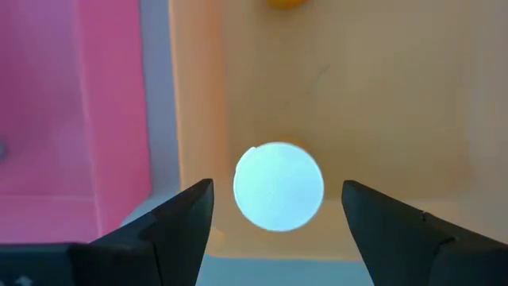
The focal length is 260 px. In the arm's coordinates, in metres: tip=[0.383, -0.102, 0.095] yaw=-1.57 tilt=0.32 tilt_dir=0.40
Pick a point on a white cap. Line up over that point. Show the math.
White cap: at (278, 183)
Where the gripper would land: (282, 179)
Offset right in the image ≈ -0.002 m
Offset up in the image ≈ -0.002 m
Image right, in the arm's axes = (cos(yaw), sin(yaw)) = (cos(-1.57), sin(-1.57)) = (0.001, -1.000)
Image up, in the arm's axes = (-sin(yaw), cos(yaw)) = (1.000, 0.001)
Move = offset right × image right + offset up × image up = -0.002 × (0.001, -1.000) + (-0.002) × (1.000, 0.001) = (-0.002, 0.002) m
Target = tip + move = (0.383, -0.102) + (-0.002, 0.002) = (0.381, -0.100) m
Distance to move = √((-0.002)² + 0.002²) = 0.003 m
Lined up before moving (within 0.02 m)? 0.003 < 0.02, so yes
